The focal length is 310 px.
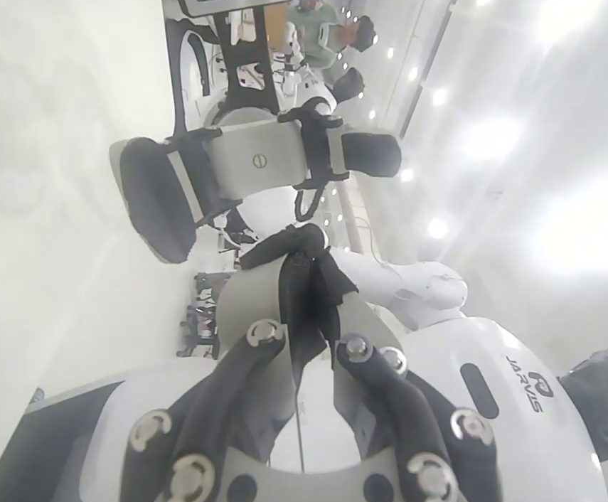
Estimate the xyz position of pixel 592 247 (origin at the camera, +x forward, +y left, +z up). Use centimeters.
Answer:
(351.3, -335.8, 2.4)

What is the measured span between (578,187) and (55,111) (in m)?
4.88

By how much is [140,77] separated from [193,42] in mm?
2038

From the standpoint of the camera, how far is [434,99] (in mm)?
5644

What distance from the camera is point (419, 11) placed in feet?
18.61

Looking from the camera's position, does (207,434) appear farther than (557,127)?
No

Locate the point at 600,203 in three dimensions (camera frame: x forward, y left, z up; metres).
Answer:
(3.460, -3.377, 0.523)

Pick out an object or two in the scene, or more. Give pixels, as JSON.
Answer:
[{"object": "zip tie", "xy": [301, 444]}]

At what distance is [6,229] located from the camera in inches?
10.02

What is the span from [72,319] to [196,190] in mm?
265

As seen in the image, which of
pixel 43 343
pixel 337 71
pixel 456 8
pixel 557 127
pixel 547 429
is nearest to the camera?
pixel 43 343

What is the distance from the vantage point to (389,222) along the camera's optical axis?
6203 mm

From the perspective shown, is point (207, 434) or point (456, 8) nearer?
point (207, 434)

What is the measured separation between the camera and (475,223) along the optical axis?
4.82m

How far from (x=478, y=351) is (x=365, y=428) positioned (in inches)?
16.11

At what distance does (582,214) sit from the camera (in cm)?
360.4

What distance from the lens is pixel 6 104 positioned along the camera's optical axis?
251mm

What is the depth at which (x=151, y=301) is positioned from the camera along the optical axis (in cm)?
267.6
